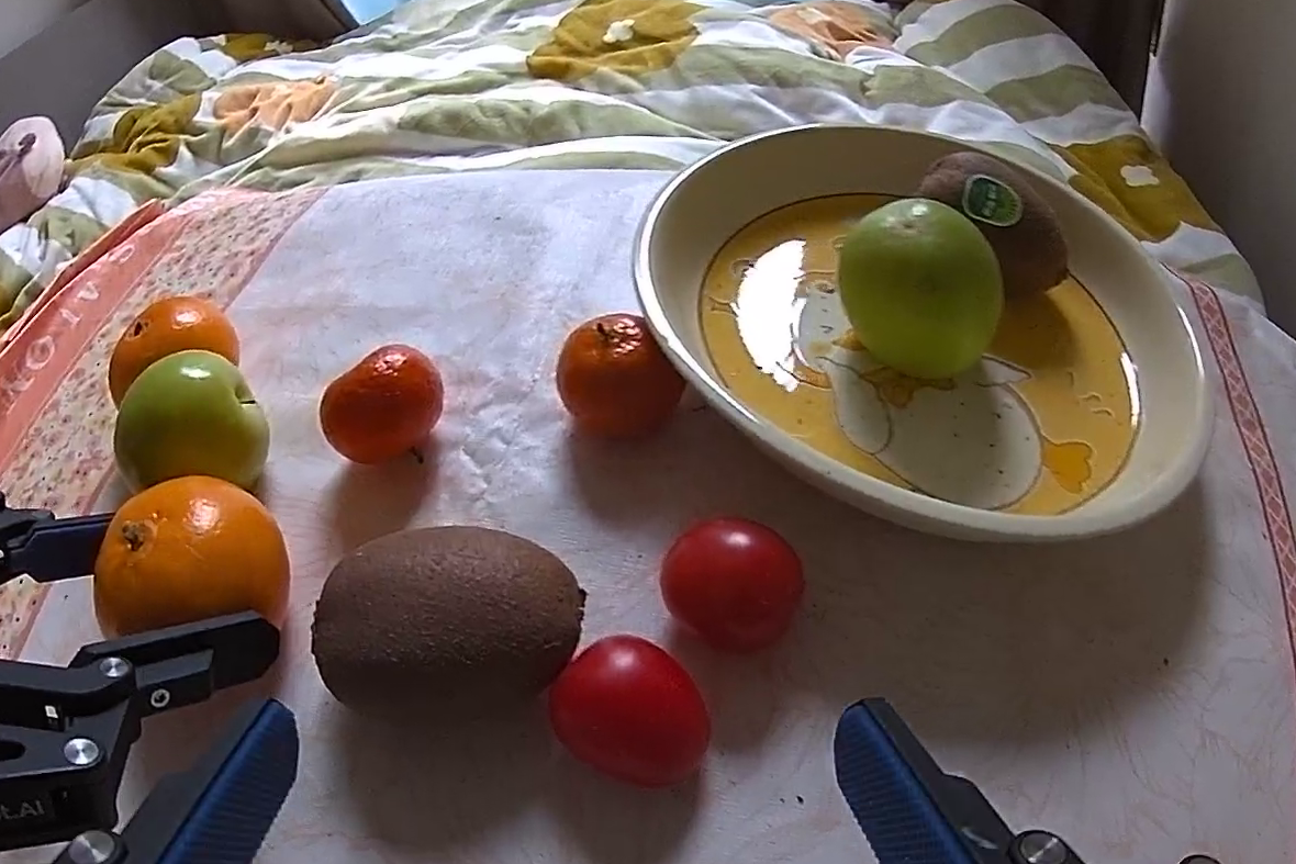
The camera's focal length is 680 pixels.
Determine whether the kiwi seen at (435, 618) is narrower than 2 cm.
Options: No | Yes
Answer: No
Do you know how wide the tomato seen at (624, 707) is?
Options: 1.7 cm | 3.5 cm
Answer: 3.5 cm
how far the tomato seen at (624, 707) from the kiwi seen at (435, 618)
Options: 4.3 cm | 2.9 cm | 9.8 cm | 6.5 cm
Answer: 4.3 cm
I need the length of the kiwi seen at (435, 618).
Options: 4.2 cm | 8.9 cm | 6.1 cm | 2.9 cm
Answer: 6.1 cm
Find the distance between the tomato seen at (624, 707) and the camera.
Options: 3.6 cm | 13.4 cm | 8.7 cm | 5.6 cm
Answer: 13.4 cm
